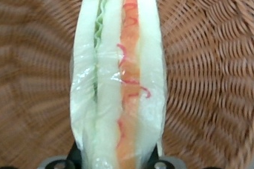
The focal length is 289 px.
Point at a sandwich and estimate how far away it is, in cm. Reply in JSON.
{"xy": [119, 107], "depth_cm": 13.5}
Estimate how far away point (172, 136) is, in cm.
30.8
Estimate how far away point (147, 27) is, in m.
0.153
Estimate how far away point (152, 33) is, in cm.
15.1
